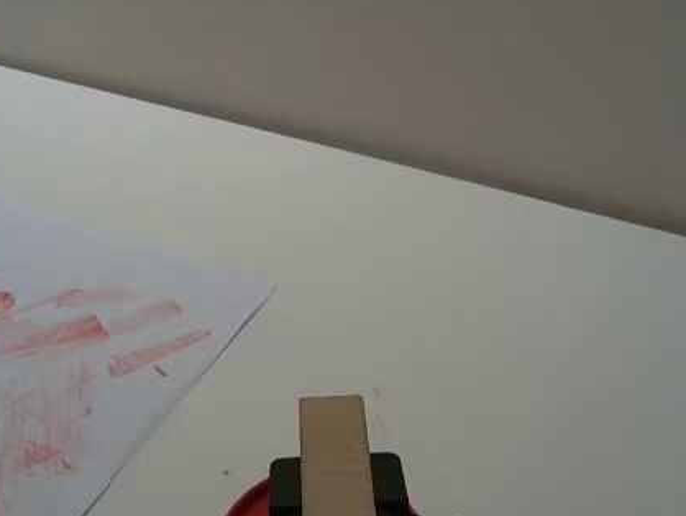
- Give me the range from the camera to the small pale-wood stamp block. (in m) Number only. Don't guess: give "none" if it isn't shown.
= 0.146
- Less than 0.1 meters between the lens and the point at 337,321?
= No.
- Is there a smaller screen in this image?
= No.
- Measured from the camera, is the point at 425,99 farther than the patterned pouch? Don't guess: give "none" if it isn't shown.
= none
